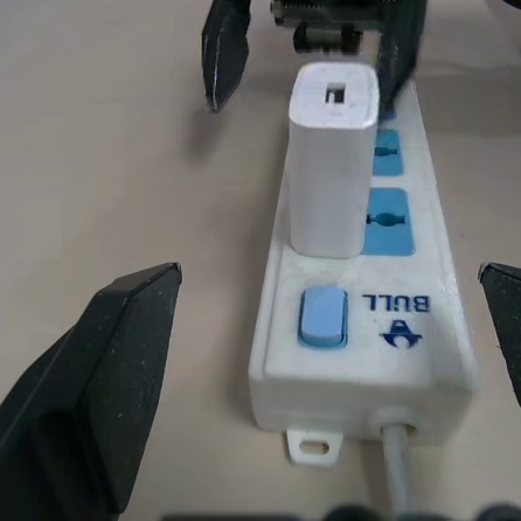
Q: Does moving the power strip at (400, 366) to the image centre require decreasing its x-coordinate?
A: yes
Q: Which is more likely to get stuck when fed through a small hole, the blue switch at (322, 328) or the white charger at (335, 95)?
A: the white charger
